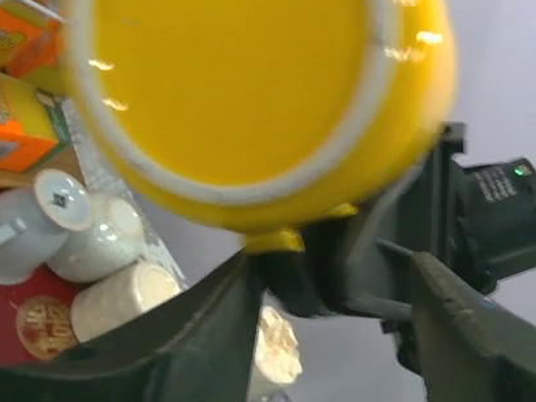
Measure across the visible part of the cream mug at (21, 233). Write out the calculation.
Actual size ≈ 7.6 cm
Opposite edges: (1, 194), (38, 266)
Size in the image = sqrt((38 - 1)^2 + (266 - 194)^2) = 81 px
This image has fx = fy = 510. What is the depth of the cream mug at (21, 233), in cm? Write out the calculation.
Depth = focal length * actual size / size in the image = 510 * 7.6 / 81 = 47.9 cm
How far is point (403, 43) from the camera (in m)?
0.095
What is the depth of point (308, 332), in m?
0.840
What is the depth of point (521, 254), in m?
0.305
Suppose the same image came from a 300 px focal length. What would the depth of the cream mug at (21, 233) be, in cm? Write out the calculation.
Depth = focal length * actual size / size in the image = 300 * 7.6 / 81 = 28.1 cm
